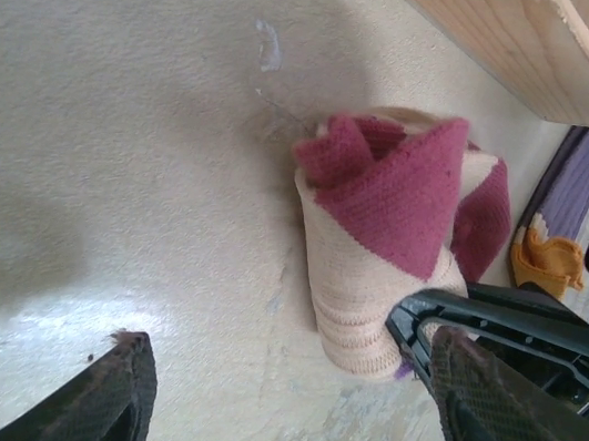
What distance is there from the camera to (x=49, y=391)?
0.373ft

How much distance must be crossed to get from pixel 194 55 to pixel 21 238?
6.2cm

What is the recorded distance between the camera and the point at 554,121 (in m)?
0.262

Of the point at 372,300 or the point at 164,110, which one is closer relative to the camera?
the point at 164,110

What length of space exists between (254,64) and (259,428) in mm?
138

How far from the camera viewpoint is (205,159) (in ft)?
0.405

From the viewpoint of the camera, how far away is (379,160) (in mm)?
114

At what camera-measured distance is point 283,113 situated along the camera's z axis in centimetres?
13.7

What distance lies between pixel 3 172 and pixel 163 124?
38 mm

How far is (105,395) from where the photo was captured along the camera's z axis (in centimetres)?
7.2

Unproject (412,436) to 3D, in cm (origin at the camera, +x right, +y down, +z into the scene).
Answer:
(7.3, 13.5, 27.6)

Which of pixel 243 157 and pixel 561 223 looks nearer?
pixel 243 157

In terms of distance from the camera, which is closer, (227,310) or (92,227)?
(92,227)

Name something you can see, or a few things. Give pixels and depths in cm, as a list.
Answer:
- tan sock (384, 238): 11.8 cm

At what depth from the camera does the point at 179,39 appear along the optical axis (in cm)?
10.8

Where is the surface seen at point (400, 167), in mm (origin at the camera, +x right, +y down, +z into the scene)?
(26, -13, 106)

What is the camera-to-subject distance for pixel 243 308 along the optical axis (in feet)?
0.493

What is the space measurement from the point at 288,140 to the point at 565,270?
9.43 inches
